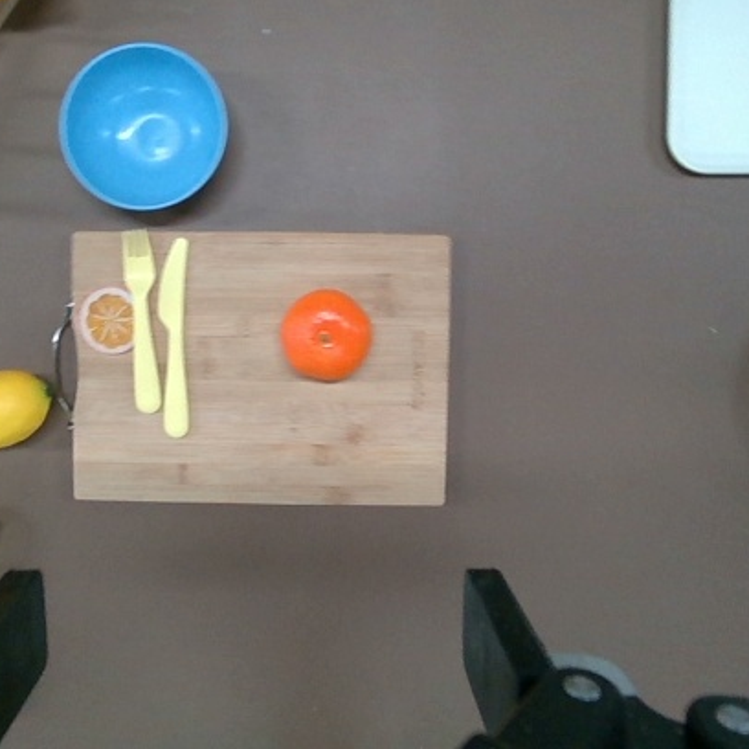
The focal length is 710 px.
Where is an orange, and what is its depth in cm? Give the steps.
Pixel: (327, 335)
Edges: (279, 335), (371, 335)
Span in pixels = 371 − 279 = 92 px
Physical span ≈ 7.4 cm
Distance from the camera = focal length × physical span / span in pixels = 710 × 7.4 / 92 = 57.1 cm
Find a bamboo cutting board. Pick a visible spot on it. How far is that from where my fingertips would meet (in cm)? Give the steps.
Where the fingertips would meet: at (256, 585), depth ≈ 16.4 cm
Bamboo cutting board: at (259, 435), depth ≈ 62.3 cm
Forward = object depth − fingertip depth = 62.3 − 16.4 = 45.9 cm
Right of the fingertips ≈ -2.6 cm
Down from the fingertips ≈ 4.2 cm
Total distance = √(forward² + right² + down²) = √(45.9² + (-2.6)² + 4.2²) = 46.2 cm
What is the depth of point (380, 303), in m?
0.616
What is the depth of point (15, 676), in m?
0.135
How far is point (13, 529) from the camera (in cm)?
64.5
